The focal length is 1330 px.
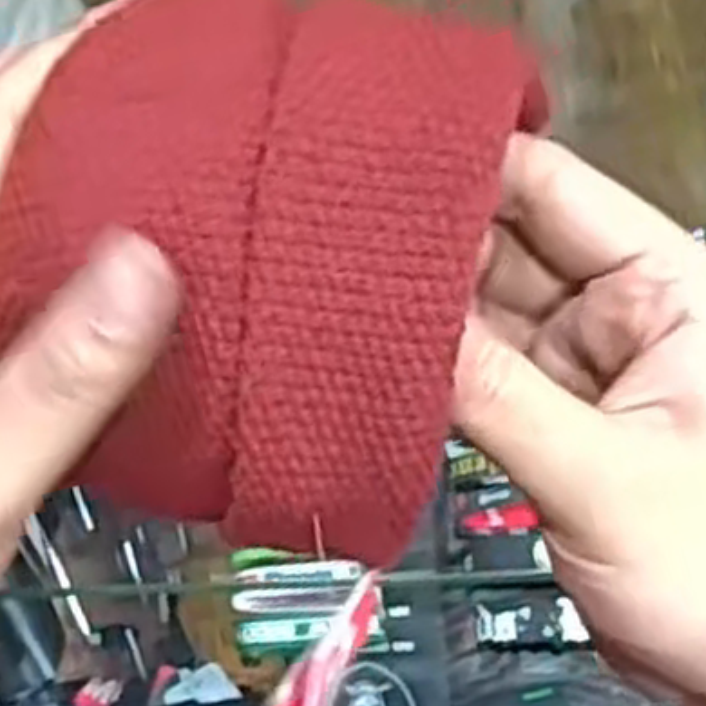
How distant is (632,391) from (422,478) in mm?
59

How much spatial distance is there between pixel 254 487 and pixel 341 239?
0.06 metres

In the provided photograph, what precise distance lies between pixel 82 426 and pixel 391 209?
0.08m

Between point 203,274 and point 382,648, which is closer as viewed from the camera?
point 203,274

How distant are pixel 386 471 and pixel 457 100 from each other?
80 millimetres

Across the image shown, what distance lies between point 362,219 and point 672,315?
8.5 cm

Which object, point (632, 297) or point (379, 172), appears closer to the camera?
point (379, 172)

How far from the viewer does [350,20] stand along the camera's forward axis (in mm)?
306

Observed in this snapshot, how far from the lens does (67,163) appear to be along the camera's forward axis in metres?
0.29

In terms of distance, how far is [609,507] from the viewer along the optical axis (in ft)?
0.98

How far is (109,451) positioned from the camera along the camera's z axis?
1.007 ft

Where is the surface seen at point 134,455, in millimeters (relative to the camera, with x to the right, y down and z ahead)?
(-51, 24, 306)

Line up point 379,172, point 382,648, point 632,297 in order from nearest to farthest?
point 379,172 → point 632,297 → point 382,648

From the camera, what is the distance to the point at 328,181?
0.28 metres

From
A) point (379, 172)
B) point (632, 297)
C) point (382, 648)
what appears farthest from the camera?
point (382, 648)

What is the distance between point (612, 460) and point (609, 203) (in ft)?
0.21

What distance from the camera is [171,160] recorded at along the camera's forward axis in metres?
0.28

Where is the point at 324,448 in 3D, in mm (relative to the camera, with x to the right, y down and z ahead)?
(-6, 21, 290)

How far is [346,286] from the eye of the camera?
0.908 feet

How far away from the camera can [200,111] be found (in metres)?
0.29

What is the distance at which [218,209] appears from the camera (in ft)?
0.91

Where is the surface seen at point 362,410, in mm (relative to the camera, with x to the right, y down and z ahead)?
(2, 12, 285)
